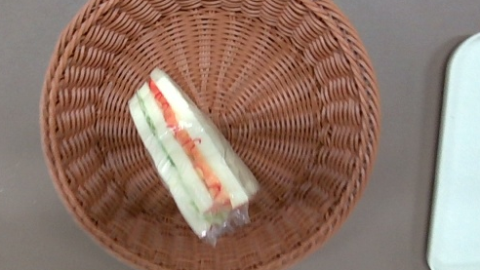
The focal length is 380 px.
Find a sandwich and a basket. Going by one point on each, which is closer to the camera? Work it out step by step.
Sandwich: pixel (190, 161), depth ≈ 28.6 cm
Basket: pixel (93, 72), depth ≈ 34.0 cm
Compare the depths: 28.6 < 34.0
Answer: sandwich
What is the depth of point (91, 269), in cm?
42.4
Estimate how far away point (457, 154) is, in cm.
38.4
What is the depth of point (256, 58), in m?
0.34
